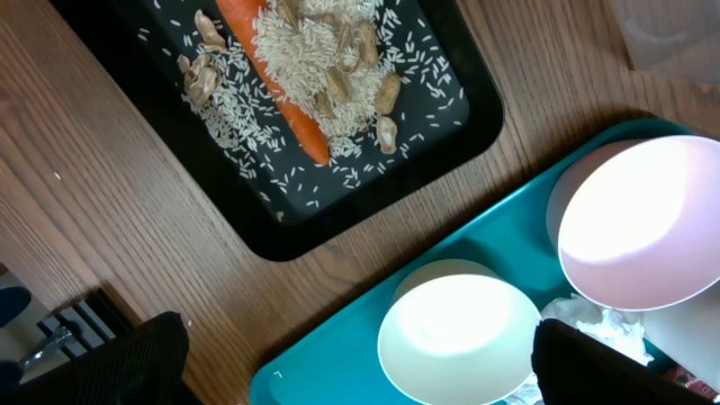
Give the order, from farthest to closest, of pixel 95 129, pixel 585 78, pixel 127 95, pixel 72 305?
pixel 72 305, pixel 95 129, pixel 585 78, pixel 127 95

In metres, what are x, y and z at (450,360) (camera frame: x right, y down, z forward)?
(0.076, 0.133, 0.309)

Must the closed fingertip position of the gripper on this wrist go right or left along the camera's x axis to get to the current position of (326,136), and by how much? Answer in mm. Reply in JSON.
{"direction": "left", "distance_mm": 23}

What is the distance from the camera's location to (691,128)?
252mm

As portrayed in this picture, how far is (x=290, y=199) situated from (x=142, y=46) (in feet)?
0.465

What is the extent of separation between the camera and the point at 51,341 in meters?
0.303

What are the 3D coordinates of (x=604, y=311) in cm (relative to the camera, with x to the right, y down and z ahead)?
(17.8, 7.9, 26.5)

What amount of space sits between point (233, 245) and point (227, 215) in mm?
57

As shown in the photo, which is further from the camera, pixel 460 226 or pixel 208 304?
pixel 208 304

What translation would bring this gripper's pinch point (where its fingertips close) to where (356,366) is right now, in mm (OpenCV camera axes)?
(-4, 115, 237)

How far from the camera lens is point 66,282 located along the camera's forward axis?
31.1 cm

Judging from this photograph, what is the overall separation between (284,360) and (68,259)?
202 mm

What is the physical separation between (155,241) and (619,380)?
314mm

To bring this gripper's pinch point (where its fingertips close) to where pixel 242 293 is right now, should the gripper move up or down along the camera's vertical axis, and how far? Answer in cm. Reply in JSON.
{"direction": "down", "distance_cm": 4.2}

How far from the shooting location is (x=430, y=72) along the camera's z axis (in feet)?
0.794

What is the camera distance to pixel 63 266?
1.001ft

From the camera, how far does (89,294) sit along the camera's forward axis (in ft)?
1.030

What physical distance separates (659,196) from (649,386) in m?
0.262

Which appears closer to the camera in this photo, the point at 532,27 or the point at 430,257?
the point at 532,27

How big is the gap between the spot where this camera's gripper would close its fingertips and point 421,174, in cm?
17.7

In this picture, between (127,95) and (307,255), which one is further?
(307,255)

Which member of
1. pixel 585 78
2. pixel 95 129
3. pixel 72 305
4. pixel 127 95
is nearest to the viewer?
pixel 127 95

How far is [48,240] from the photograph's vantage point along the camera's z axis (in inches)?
11.68

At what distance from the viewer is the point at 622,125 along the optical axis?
0.246 meters

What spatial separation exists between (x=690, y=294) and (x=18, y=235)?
1.646 feet

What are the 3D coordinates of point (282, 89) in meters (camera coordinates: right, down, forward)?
(-0.048, -0.070, 0.225)

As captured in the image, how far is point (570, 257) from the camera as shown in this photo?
0.262m
